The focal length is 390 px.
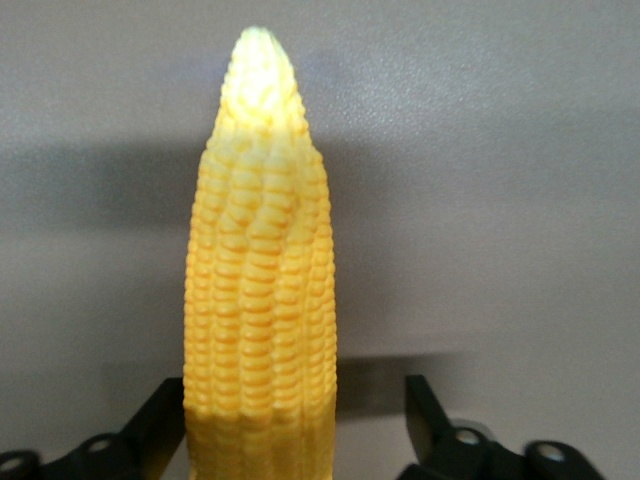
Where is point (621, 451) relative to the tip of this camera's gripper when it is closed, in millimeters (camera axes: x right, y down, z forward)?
(141, 32, 4)

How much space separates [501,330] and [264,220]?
0.346 ft

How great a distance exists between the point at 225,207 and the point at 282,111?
3.0 cm

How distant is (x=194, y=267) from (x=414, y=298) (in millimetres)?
81

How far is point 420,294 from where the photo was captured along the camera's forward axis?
145mm

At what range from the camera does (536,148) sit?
133mm

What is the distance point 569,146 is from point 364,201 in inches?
2.91

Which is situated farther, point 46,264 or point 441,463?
point 46,264

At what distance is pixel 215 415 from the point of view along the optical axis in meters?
0.11

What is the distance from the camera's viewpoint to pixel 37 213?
0.435ft

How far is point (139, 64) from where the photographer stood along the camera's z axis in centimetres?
12.2

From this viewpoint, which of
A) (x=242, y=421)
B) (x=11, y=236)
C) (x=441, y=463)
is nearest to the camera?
(x=441, y=463)

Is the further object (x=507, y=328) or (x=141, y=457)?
(x=507, y=328)

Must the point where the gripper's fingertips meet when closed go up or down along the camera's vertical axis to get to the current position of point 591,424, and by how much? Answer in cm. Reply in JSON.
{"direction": "down", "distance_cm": 1.8}

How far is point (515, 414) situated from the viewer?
16.1cm

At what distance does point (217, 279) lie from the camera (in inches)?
4.20

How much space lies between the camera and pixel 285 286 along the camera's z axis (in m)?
0.11

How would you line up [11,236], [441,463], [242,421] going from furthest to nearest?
[11,236], [242,421], [441,463]

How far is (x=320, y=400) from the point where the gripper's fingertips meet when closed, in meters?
0.05

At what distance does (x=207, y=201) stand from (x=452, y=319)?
0.10 metres

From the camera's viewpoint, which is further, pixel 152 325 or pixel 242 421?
pixel 152 325

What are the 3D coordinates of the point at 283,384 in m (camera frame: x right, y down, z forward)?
(-0.011, 0.041, 0.112)

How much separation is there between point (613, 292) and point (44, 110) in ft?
0.70

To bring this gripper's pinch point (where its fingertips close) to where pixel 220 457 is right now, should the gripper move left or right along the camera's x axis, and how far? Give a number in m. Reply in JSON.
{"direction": "left", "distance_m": 0.020}

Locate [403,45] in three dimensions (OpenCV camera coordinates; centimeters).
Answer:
(2.6, -6.3, 12.4)

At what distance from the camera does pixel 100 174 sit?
0.427 ft

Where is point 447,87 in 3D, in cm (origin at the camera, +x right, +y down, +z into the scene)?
(4.1, -5.1, 12.7)
